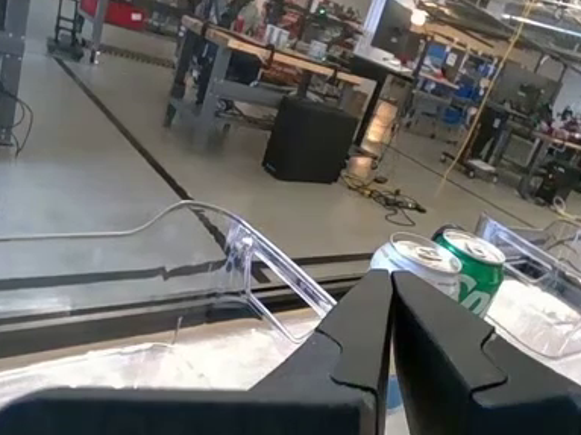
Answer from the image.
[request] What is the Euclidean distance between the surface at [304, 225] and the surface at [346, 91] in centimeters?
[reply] 142 centimetres
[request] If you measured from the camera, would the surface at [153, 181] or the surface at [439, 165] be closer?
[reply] The surface at [153, 181]
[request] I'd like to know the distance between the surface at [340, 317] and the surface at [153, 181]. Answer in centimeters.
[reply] 307 centimetres
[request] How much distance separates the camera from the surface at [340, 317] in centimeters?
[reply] 8 centimetres
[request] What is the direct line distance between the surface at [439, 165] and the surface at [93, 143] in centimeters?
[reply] 305 centimetres
